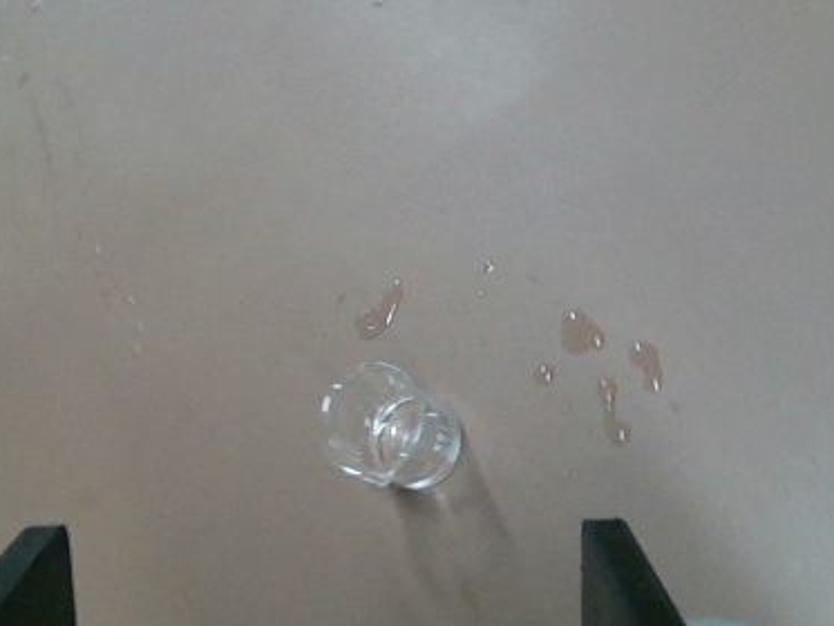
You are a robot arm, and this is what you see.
(1) Could you tell me whether the cup would fit into a gap 5.3 inches wide? True or false?
Solution: true
(2) Give me the range from the camera to the cup. Tell me briefly.
Solution: 17.1 inches or so.
